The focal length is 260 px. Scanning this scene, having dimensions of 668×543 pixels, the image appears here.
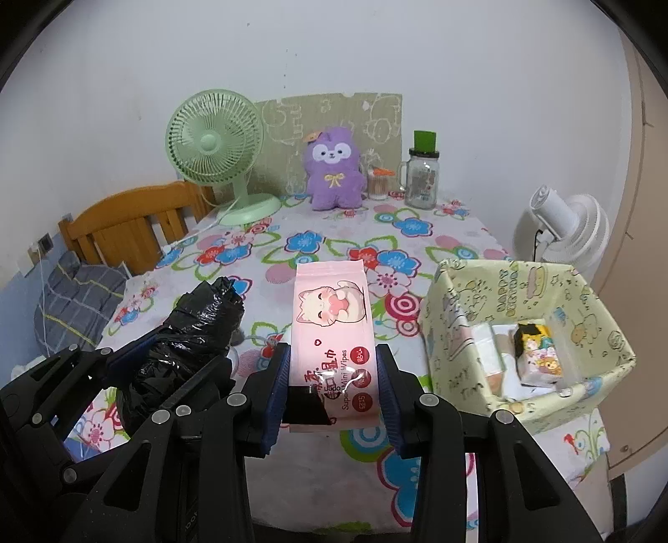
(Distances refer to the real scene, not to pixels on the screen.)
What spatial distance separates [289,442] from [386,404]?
0.508 feet

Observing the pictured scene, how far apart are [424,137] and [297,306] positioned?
0.525m

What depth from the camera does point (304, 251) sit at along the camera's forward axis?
1.456 ft

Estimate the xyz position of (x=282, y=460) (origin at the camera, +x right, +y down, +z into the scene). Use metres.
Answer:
(-0.042, 0.150, 0.182)

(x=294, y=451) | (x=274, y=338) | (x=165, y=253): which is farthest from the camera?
(x=165, y=253)

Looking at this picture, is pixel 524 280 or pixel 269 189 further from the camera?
pixel 269 189

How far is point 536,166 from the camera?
0.560 metres

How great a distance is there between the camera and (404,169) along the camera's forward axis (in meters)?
0.641

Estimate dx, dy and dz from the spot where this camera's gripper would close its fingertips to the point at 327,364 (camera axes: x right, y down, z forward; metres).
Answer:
(-0.003, -0.002, -0.020)

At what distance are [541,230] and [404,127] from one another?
0.498m

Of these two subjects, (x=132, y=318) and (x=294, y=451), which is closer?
(x=294, y=451)

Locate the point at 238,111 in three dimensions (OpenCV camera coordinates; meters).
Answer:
(-0.180, -0.335, 0.385)

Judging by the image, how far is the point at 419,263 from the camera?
1.283 ft

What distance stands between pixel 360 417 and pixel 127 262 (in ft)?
3.675

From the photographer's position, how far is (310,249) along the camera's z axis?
1.461 ft

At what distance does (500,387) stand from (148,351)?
0.233 meters

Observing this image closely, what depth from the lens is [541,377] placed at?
18.2 centimetres

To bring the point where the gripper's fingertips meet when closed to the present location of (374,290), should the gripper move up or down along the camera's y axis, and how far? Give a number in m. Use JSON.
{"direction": "up", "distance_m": 0.031}

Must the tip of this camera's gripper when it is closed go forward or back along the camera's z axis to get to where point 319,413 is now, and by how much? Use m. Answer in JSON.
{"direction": "back", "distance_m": 0.029}

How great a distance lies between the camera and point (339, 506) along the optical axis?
0.148m

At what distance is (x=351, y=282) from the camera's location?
136 mm

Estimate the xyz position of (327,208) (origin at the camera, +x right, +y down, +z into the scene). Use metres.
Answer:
(-0.010, -0.179, 0.576)

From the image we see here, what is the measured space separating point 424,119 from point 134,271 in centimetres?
116.6

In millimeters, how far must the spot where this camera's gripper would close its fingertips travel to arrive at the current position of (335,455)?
121

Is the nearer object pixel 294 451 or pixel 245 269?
pixel 294 451

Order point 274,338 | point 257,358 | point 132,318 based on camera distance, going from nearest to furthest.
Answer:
point 257,358
point 274,338
point 132,318

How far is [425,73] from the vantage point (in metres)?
0.460
